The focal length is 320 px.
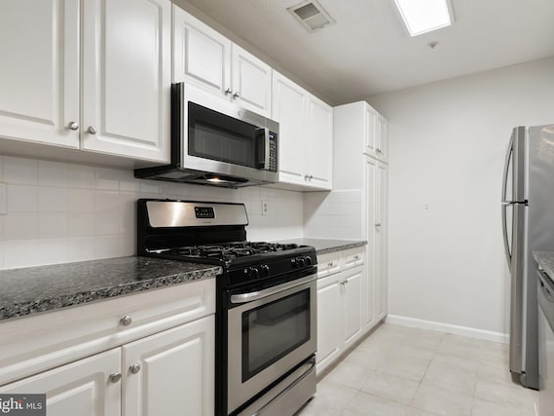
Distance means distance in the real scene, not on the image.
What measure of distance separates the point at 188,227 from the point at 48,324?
104 centimetres

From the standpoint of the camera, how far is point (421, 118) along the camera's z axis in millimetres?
3292

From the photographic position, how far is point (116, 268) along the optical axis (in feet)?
4.56

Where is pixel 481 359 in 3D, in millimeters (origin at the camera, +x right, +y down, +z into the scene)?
(1640, 1217, 2531)

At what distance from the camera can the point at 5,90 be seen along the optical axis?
3.60ft

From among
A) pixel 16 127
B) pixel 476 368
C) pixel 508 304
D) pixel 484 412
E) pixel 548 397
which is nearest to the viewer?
pixel 16 127

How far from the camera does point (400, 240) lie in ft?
11.2

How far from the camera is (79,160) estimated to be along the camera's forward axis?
151 centimetres

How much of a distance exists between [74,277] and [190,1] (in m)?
1.79

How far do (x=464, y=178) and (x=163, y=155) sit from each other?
9.14 feet

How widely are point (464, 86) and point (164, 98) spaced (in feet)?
9.40

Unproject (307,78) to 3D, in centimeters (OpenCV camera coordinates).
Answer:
(30, -127, 317)

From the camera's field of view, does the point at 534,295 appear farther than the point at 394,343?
No

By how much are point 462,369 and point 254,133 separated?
7.55ft

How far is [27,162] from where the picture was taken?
1426 mm

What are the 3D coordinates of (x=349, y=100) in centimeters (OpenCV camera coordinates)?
(84, -124, 373)

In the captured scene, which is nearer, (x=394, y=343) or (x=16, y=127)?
(x=16, y=127)

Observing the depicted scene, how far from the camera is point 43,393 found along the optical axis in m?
0.92

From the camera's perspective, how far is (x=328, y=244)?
2.55 meters

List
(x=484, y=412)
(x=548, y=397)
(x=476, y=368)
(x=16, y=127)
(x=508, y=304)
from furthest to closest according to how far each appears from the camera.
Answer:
(x=508, y=304) > (x=476, y=368) > (x=484, y=412) > (x=548, y=397) > (x=16, y=127)

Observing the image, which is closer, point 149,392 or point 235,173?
point 149,392

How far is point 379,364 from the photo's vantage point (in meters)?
2.47

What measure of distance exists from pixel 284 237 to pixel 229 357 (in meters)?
1.61
